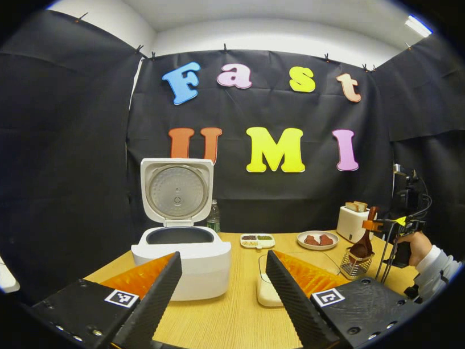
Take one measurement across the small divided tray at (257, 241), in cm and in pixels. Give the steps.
Physical size ≈ 16.3 cm
Edges: (239, 241), (275, 241)
Size in the image = 275 − 239 = 36 px
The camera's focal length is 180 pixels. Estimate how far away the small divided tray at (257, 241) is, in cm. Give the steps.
Depth = focal length × physical size ÷ size in the image = 180 × 16.3 ÷ 36 = 81.5 cm
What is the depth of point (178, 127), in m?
1.037
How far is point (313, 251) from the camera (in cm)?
64.3
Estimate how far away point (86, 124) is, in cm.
67.6
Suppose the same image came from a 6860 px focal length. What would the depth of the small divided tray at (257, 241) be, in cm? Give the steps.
Depth = focal length × physical size ÷ size in the image = 6860 × 16.3 ÷ 36 = 3106.1 cm
